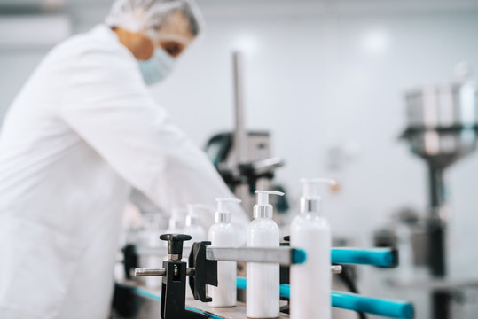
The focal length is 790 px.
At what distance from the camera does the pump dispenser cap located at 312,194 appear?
Approx. 1.32 m.
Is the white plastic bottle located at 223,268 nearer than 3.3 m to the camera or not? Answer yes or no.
Yes.
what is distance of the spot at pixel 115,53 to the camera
Approx. 2.06 m.
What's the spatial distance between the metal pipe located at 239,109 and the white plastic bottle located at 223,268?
Approx. 0.89 m.
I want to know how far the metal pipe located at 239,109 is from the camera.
Approx. 2.32 m.
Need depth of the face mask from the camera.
Approx. 2.40 m.
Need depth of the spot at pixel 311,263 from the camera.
Approx. 1.31 m.
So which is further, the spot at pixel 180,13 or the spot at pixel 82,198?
The spot at pixel 180,13.
